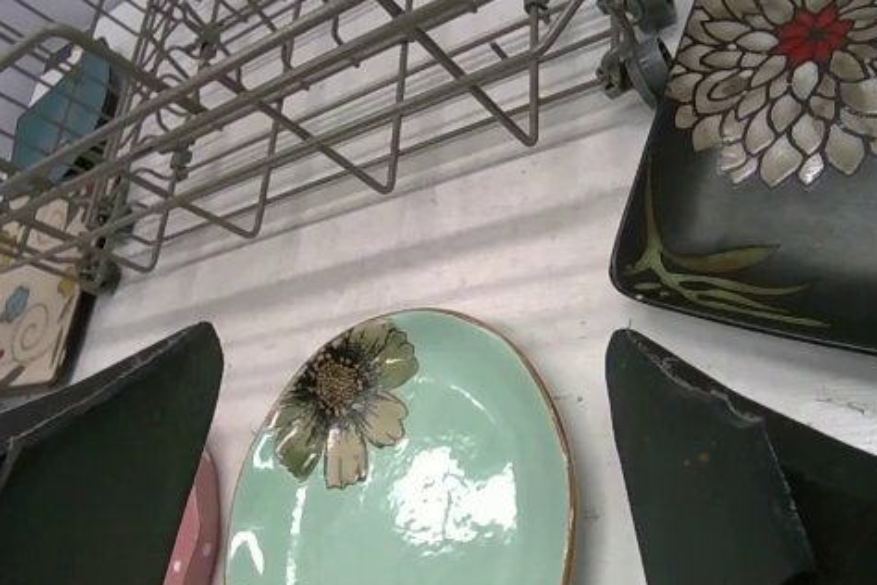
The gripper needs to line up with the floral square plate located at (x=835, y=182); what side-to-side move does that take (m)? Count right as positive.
0.156
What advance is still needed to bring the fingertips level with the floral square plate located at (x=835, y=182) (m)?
0.118
